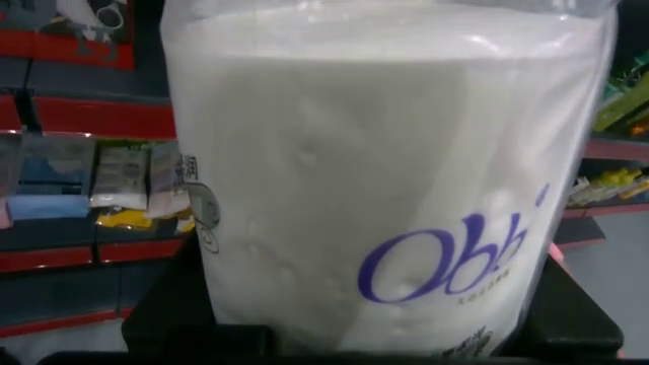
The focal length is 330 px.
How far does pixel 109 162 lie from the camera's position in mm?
711

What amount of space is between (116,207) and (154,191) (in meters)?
0.077

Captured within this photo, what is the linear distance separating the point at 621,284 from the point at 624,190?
1.124 m

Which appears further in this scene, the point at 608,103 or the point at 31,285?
the point at 31,285

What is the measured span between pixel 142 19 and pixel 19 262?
528 millimetres

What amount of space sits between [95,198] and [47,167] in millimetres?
106

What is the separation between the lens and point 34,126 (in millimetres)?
336

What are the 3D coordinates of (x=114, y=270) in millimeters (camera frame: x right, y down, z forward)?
(-600, 252, 976)

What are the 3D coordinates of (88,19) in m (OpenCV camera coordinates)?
(-0.221, -0.158, 0.320)

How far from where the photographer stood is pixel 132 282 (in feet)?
3.232

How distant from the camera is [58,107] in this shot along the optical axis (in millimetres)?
332

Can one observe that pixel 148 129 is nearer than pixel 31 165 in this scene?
Yes

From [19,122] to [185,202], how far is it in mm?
370

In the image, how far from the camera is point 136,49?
38.6 centimetres

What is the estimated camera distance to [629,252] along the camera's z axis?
7.024ft

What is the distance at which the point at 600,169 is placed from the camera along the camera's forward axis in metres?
1.170

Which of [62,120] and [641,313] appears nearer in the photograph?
[62,120]

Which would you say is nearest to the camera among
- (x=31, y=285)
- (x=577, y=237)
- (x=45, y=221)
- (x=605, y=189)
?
(x=45, y=221)

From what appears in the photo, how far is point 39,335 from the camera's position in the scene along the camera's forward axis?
0.913 metres

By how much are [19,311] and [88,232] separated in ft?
1.481

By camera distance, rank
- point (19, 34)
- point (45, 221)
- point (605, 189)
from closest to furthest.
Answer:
point (19, 34) < point (45, 221) < point (605, 189)

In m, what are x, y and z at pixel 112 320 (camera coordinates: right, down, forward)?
(-0.607, 0.401, 0.978)

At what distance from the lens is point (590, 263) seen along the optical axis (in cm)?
195.9
